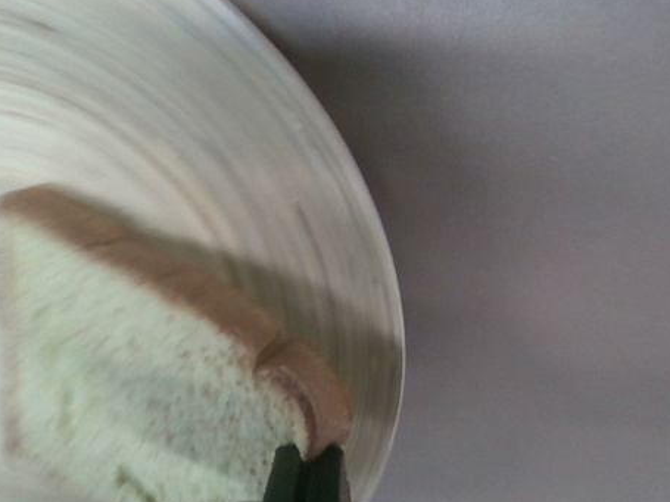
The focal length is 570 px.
When point (236, 314) and point (541, 186) are compared by distance to the camera, the closer is point (236, 314).
The distance from the camera to the plate @ (170, 112) is 0.186m.
Point (601, 231) has a depth from the camera of 0.209m.
The estimated depth of point (58, 161) from the camera is 0.204m.
The camera depth at point (242, 133) is 0.182m.
Measured point to point, the plate @ (170, 112) and point (236, 314) are 0.069m apart.
